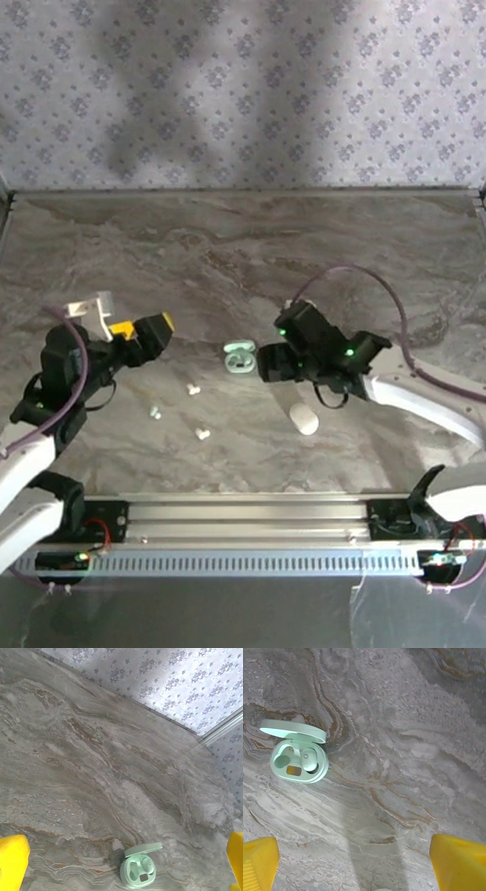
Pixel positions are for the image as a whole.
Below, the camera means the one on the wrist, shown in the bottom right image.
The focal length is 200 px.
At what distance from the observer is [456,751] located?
186mm

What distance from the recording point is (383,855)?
18.4cm

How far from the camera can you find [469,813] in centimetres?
17.8

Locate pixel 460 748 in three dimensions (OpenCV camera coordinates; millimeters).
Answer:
(87, -19, 185)

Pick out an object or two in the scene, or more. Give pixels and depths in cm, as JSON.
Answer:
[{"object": "marble table", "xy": [418, 749], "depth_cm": 19.1}]

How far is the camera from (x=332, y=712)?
208 mm

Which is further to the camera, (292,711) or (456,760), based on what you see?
(292,711)

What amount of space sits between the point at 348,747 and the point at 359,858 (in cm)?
10.8

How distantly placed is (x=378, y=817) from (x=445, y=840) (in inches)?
4.25

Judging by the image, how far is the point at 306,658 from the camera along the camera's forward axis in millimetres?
220

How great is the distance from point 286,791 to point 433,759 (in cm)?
15.0

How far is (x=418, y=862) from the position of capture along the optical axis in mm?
179

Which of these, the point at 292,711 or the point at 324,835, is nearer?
the point at 324,835

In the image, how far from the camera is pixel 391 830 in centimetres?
18.6

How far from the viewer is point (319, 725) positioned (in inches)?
8.20

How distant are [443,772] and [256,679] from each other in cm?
23.2

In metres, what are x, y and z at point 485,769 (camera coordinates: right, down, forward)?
(0.106, 0.000, 0.180)
